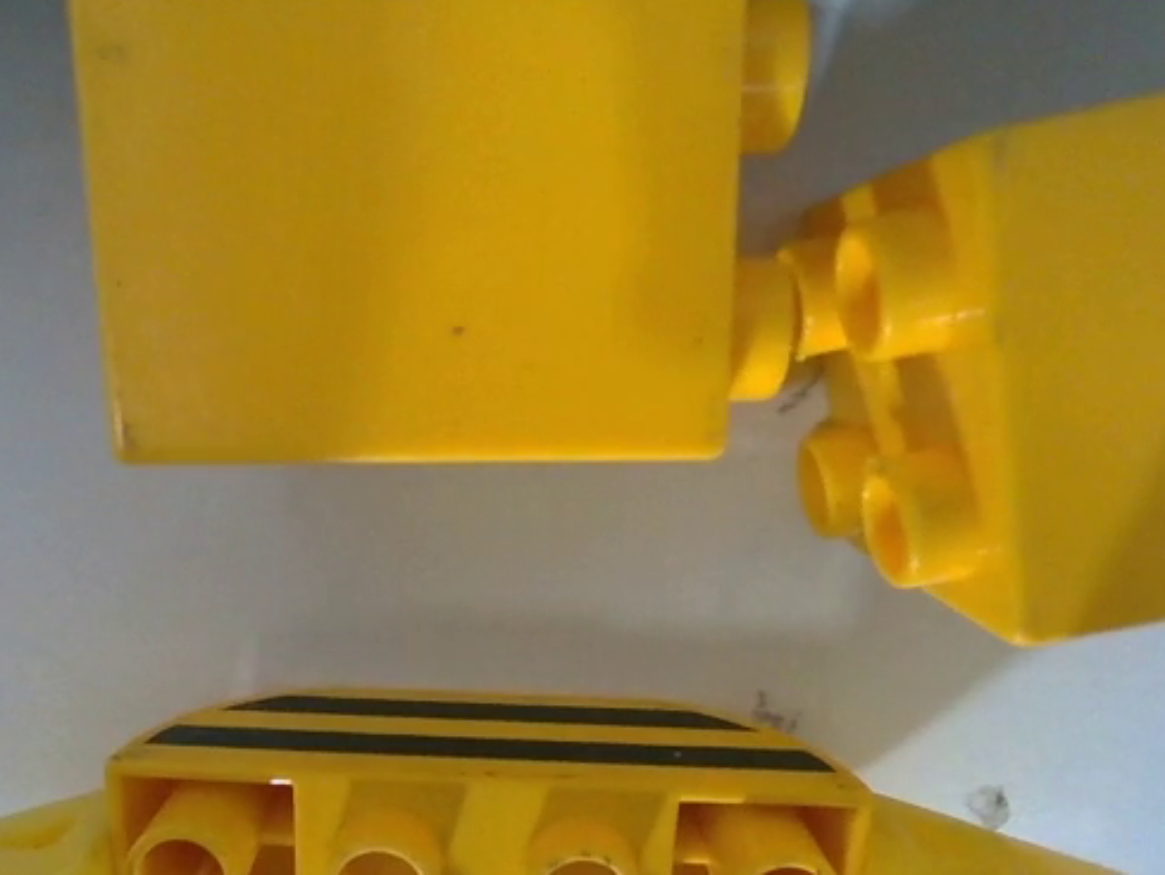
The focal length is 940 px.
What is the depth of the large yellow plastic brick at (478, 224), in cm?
5.5
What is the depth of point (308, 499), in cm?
9.0
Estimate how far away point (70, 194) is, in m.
0.084
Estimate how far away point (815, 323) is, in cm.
7.4
